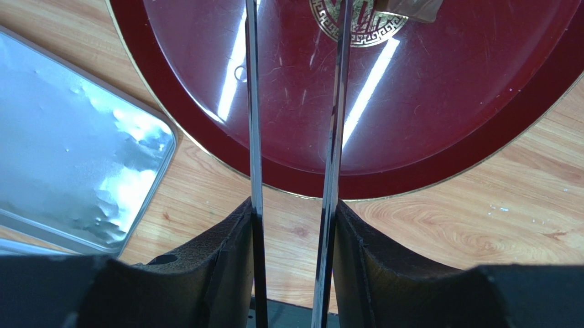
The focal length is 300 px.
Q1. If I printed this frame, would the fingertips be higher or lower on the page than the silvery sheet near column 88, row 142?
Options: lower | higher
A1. lower

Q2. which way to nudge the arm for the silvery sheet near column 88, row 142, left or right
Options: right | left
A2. left

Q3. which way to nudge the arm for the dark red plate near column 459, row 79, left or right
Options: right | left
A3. right

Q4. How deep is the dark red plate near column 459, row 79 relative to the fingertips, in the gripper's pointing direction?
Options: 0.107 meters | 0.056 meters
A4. 0.107 meters

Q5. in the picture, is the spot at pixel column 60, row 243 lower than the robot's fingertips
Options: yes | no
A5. yes

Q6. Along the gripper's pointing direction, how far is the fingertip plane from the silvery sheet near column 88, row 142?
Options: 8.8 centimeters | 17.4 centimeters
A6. 8.8 centimeters

